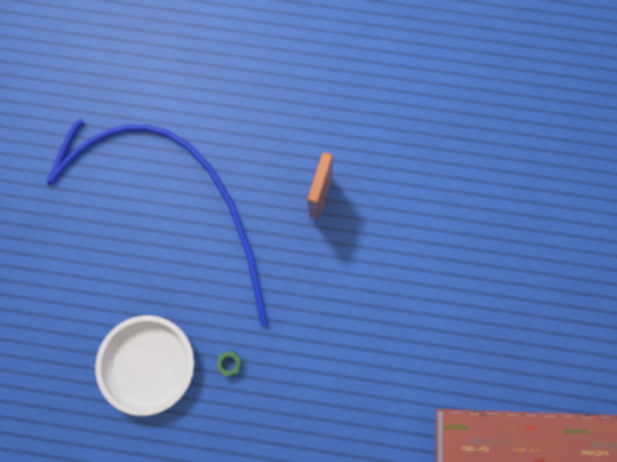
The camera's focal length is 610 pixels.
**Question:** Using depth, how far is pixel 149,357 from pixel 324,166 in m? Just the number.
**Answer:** 0.19

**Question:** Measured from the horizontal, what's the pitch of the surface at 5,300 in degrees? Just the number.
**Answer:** 0

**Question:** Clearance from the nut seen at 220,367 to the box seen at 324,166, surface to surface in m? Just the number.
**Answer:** 0.11

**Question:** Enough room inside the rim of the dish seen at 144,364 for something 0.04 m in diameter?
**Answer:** Yes

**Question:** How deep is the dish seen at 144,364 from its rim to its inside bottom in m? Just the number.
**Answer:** 0.01

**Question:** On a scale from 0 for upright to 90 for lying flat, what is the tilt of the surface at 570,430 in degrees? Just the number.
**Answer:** 90

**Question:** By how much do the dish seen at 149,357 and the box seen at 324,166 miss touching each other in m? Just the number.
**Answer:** 0.12

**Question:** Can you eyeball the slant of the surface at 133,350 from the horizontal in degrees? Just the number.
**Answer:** 0

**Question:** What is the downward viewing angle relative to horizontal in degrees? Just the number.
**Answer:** 79

